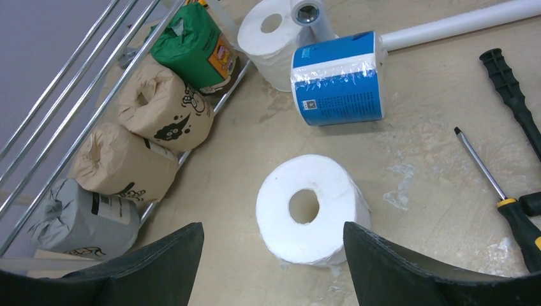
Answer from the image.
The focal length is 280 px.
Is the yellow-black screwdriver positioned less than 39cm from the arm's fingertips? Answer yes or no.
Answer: Yes.
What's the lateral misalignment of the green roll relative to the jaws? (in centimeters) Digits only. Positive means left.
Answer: 11.5
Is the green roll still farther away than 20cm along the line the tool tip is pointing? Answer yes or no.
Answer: Yes.
